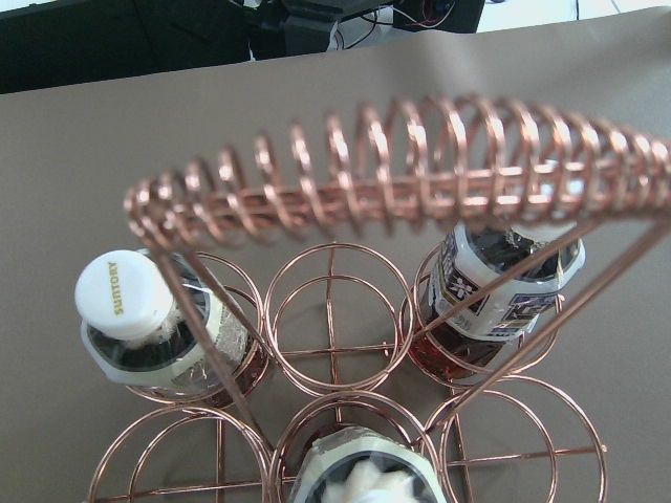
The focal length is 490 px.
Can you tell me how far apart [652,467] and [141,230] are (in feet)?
1.386

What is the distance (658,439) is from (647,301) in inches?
4.42

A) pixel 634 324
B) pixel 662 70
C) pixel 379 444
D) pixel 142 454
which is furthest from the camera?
pixel 662 70

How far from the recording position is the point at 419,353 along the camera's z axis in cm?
35.1

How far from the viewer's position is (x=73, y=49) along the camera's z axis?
19.90 inches

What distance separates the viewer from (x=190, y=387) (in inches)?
9.32

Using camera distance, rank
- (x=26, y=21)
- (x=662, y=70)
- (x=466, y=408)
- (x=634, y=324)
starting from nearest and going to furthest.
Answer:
(x=466, y=408) → (x=634, y=324) → (x=26, y=21) → (x=662, y=70)

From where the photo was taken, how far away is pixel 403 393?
1.226 feet

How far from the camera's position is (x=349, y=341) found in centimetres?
38.7

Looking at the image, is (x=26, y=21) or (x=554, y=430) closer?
(x=554, y=430)

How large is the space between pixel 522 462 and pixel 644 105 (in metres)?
0.384

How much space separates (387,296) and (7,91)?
452 millimetres

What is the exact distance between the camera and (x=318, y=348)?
0.383 m

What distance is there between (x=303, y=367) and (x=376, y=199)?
319mm

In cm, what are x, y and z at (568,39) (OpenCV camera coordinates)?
(25.5, -23.6, 53.3)

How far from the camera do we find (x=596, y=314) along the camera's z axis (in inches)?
16.01

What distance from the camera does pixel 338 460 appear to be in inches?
7.56

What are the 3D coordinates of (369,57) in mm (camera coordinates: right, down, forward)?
(35, -206, 508)

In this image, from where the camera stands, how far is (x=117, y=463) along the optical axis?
343mm

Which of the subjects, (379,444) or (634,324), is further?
(634,324)

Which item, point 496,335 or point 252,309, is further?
point 252,309

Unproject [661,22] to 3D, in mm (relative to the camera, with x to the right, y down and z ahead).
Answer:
(370, -264, 551)

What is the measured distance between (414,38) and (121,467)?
1.585 ft
